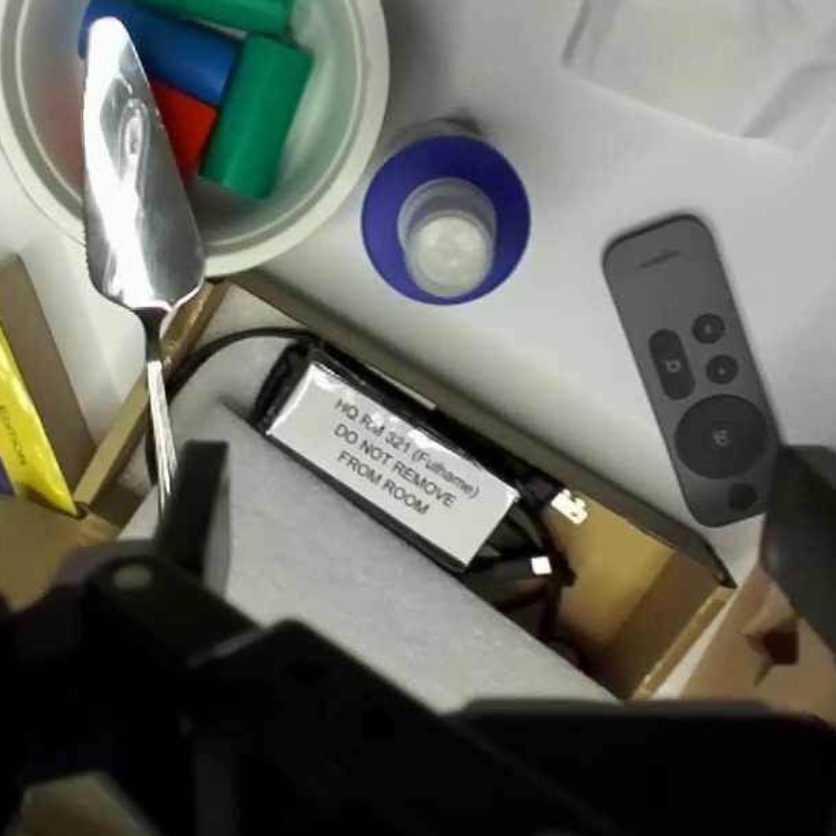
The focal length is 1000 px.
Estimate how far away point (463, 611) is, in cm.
43.4
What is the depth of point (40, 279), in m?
0.461
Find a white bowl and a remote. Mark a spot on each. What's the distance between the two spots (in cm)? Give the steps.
White bowl: at (32, 48), depth ≈ 38.9 cm
Remote: at (663, 262), depth ≈ 42.6 cm
Gap across the image ≈ 27.0 cm
Depth gap = 42.6 - 38.9 = 3.7 cm
Straight-line distance = sqrt(gap across the image^2 + depth gap^2) = sqrt(27.0^2 + 3.7^2) = 27.3 cm
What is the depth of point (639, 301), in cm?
43.1
